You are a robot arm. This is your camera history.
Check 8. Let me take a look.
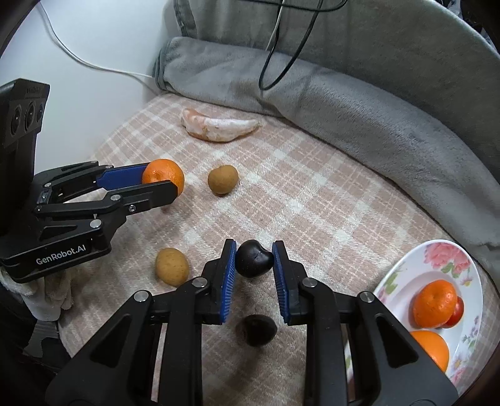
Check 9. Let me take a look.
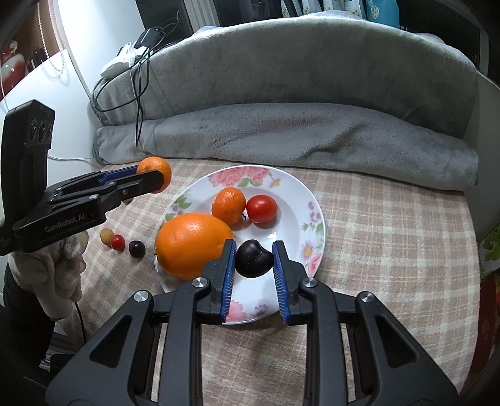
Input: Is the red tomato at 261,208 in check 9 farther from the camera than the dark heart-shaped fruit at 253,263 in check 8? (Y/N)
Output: Y
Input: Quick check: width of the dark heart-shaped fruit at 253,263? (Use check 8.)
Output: 2.3 cm
